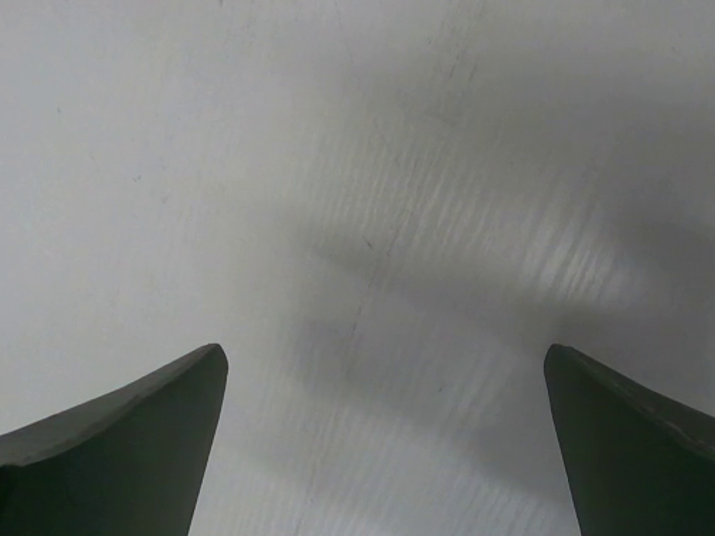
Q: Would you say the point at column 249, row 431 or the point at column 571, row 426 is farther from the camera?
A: the point at column 249, row 431
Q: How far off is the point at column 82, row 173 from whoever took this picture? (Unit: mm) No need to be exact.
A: ~231 mm
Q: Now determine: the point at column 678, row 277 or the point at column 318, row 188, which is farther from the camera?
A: the point at column 318, row 188
